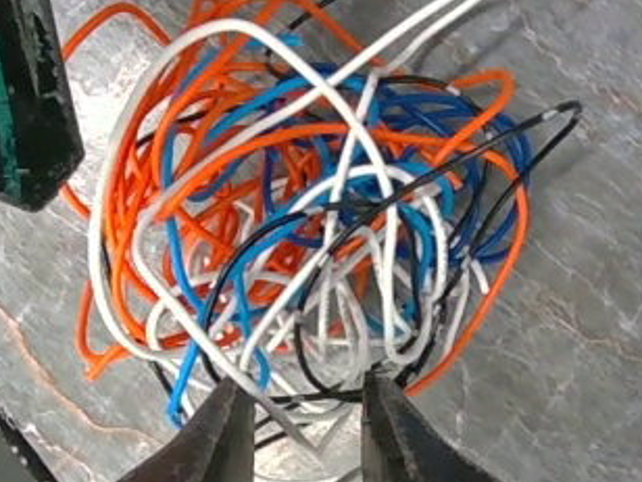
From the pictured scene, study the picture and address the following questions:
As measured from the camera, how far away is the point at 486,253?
0.195 meters

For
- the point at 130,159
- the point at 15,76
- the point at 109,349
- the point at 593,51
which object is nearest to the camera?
the point at 15,76

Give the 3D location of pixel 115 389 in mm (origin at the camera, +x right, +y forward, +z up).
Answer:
(-56, 219, -40)

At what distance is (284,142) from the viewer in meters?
0.169

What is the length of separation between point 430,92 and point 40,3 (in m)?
0.102

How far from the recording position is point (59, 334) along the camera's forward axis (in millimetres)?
220

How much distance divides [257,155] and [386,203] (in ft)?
0.118

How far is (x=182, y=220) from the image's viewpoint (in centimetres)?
17.6

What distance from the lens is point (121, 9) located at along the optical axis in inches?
7.95

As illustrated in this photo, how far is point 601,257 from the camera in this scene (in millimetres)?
194

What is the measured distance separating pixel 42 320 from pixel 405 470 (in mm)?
149

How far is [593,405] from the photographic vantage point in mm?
200

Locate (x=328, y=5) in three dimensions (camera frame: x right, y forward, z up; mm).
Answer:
(2, 195, 55)

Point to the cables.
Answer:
(303, 213)

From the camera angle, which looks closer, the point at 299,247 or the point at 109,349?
the point at 299,247

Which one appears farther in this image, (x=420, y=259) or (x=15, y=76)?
(x=420, y=259)

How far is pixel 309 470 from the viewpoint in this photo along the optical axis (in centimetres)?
21.4

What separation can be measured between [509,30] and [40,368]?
150 mm
